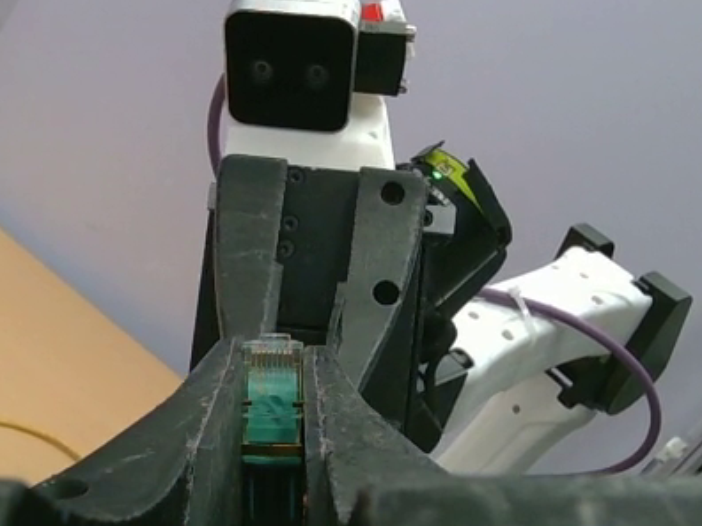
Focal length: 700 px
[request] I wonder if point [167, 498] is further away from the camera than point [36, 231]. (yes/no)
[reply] no
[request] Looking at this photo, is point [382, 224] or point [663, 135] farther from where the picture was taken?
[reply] point [663, 135]
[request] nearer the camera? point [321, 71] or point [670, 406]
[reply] point [321, 71]
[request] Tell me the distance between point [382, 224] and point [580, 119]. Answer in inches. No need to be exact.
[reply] 26 inches
